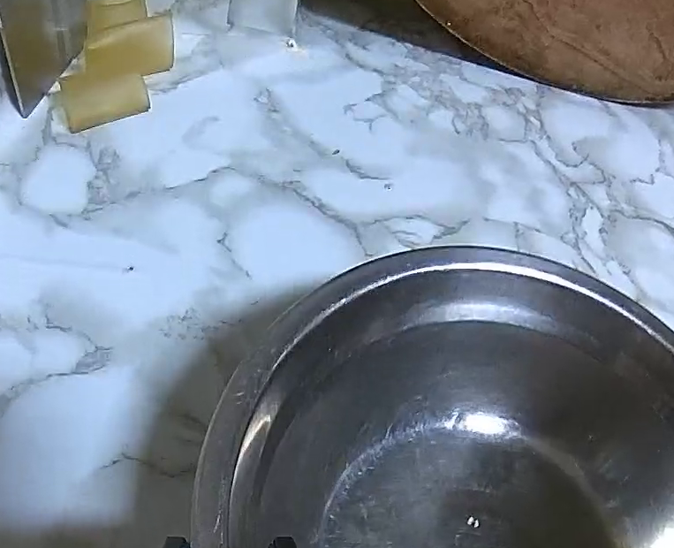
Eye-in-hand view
1. What's the camera's distance to the point at [379, 398]?
around 7.5 in
2. How far is the point at [615, 261] from me, looking through this camera?
around 12.3 in
3. please estimate depth for the point at [441, 306]
around 7.9 in
4. How far back from the lens is the point at [649, 163]?
around 15.1 in
5. distance the point at [550, 63] and the point at [492, 521]
around 12.2 in
6. Depth reading at the point at [492, 521]?
around 7.5 in
7. Quick one: depth of the point at [550, 63]?
around 15.7 in
8. How far from the camera would you say the point at [560, 22] is?
around 14.7 in
